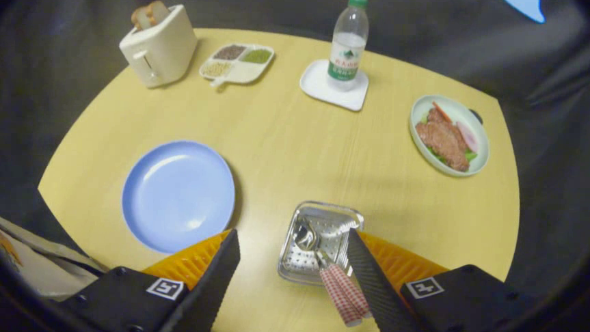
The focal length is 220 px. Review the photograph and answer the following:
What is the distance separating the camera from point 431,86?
0.438 m

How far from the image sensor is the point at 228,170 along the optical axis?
1.075 ft

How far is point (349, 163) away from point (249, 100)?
0.243 m

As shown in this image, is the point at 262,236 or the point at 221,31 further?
the point at 221,31

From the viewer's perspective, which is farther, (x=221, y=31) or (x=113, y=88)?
(x=221, y=31)

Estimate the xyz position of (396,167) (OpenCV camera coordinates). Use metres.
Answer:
(0.172, 0.006, 0.353)

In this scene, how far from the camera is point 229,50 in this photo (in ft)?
1.599

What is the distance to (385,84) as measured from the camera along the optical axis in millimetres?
438

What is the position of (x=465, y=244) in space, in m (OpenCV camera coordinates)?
(0.291, 0.164, 0.279)

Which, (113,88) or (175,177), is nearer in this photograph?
(175,177)

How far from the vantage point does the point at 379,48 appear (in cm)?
53.4

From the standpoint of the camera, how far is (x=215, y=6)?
545 mm

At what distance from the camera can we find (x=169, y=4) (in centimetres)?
54.4

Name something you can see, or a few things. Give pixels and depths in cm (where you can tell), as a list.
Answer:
- cream toaster [158, 46]: 34.9 cm
- shiny perforated metal cutlery holder [330, 217]
- spoon [305, 234]: 28.0 cm
- round blue plate [178, 196]: 33.3 cm
- water bottle [348, 46]
- fork [348, 292]

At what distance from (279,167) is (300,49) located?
1.229 feet

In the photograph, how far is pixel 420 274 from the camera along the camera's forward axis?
0.270 feet

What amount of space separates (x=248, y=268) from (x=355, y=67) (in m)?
0.427

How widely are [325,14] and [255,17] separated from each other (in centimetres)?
23.8
